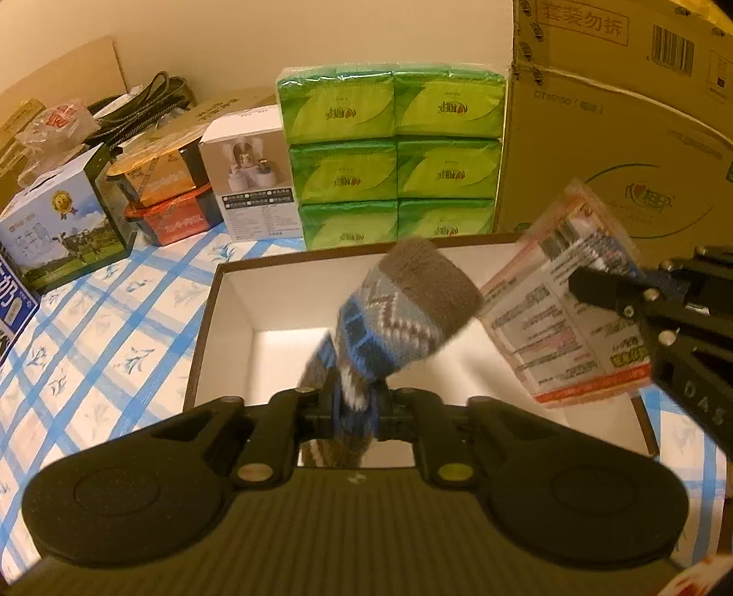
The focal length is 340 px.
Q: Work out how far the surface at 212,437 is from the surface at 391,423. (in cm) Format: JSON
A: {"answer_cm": 4.9}
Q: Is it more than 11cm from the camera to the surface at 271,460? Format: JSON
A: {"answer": false}
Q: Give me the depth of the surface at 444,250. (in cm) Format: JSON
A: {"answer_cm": 32.2}
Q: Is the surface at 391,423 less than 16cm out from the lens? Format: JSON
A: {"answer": true}
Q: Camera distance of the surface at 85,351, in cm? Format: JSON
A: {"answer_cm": 39.7}
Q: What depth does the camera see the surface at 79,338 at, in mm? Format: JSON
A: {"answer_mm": 416}
